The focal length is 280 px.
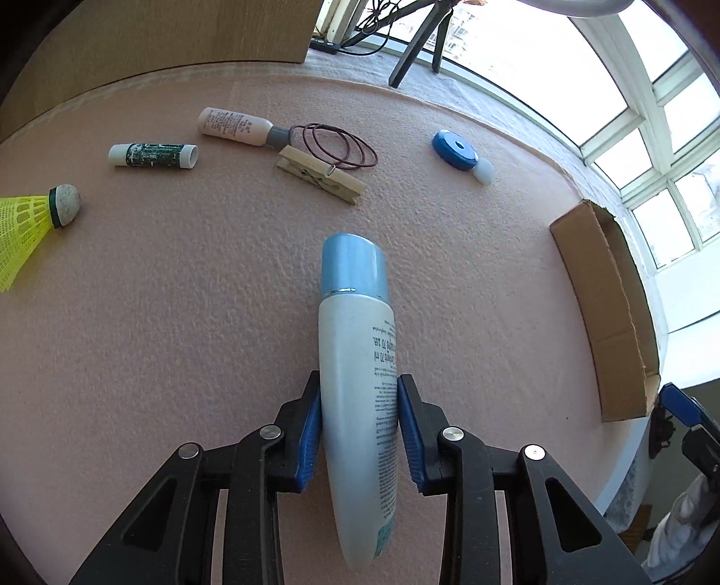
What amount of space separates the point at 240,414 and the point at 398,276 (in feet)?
0.375

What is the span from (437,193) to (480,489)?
0.677 ft

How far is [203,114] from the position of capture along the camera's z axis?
0.432 ft

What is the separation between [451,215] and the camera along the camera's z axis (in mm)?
201

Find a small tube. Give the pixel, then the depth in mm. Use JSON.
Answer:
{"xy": [234, 126], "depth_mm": 141}

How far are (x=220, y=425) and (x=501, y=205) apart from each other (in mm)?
288

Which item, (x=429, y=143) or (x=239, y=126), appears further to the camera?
(x=429, y=143)

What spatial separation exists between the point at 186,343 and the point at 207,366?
0.051 ft

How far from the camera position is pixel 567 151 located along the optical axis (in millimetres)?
553

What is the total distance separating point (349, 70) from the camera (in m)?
0.247

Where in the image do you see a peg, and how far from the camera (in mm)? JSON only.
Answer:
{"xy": [320, 175], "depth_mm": 155}

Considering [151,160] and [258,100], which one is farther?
[258,100]

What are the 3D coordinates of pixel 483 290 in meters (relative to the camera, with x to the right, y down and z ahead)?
(0.088, -0.012, 0.186)

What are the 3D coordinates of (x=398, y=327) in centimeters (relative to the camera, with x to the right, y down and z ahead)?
(2.0, 1.1, 15.2)

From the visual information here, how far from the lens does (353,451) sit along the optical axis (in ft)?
0.288

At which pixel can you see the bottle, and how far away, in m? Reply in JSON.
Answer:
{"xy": [356, 387], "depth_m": 0.093}

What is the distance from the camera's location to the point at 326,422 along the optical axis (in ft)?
0.307

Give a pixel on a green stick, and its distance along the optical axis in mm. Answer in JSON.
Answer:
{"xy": [153, 155], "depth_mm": 117}

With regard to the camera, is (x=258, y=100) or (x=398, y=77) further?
(x=398, y=77)

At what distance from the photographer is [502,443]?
153 millimetres

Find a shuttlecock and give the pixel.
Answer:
[32, 221]

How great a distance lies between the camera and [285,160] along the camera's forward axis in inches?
6.09
